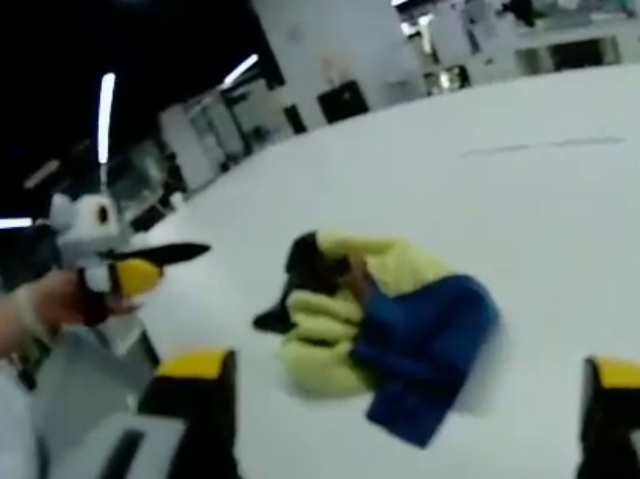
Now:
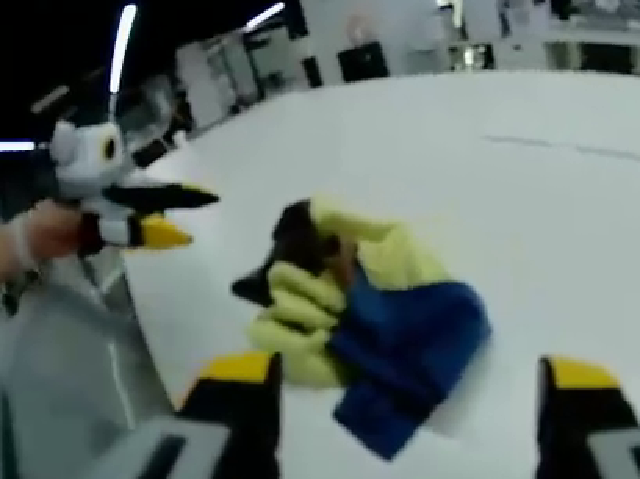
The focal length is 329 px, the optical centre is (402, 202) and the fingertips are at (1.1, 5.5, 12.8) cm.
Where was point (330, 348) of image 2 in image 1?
[354, 355]
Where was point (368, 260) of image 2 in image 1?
[377, 272]
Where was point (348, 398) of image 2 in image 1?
[378, 398]
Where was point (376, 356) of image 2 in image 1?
[397, 355]
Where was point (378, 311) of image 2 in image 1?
[393, 314]
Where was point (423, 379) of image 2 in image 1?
[443, 368]
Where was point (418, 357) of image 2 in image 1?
[435, 349]
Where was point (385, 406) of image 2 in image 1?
[414, 400]
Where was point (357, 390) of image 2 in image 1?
[385, 390]
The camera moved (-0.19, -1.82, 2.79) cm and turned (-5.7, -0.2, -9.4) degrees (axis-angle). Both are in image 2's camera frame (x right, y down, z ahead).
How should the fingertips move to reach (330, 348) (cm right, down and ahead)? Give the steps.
Same point in image 1: (354, 355)
Lens distortion: large, but it has little effect on this depth
With the camera's turn undone = (354, 355) rotated by (5.7, 0.2, 9.4) degrees = (336, 308)
Parallax in y = 308 - 348 = -40 px
Pixels from centre = 308 - 202 = 106 px
Depth = (focal length * move down - pixels from centre * move ahead) / parallax = (329 * (-1.82) - 106 * 2.79) / (-40) = (-598.78 - 295.74) / (-40) = -894.52 / (-40) = 22.4 cm
Right of the camera ~ -5.3 cm
Down from the camera ~ 10.8 cm
From the fingertips = (right, down, depth) - fingertips = (-5.3, 10.8, 22.4) - (1.1, 5.5, 12.8) = (-6.4, 5.3, 9.6) cm
Would closing now pinch that exact spot? no
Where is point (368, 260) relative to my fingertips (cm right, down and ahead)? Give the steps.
Same point in image 1: (377, 272)
Lens distortion: small
With the camera's turn undone = (377, 272) rotated by (5.7, 0.2, 9.4) degrees = (370, 234)
Parallax in y = 234 - 260 = -26 px
Pixels from centre = 234 - 202 = 32 px
Depth = (focal length * move down - pixels from centre * move ahead) / parallax = (329 * (-1.82) - 32 * 2.79) / (-26) = (-598.78 - 89.28) / (-26) = -688.06 / (-26) = 26.5 cm
Right of the camera = (x - centre x) * depth / focal length = (368 - 402) * 26.5 / 329 = -2.7 cm
Down from the camera = (y - centre y) * depth / focal length = (260 - 202) * 26.5 / 329 = 4.7 cm
From the fingertips = (right, down, depth) - fingertips = (-2.7, 4.7, 26.5) - (1.1, 5.5, 12.8) = (-3.8, -0.8, 13.7) cm
Would closing now pinch that exact spot? no
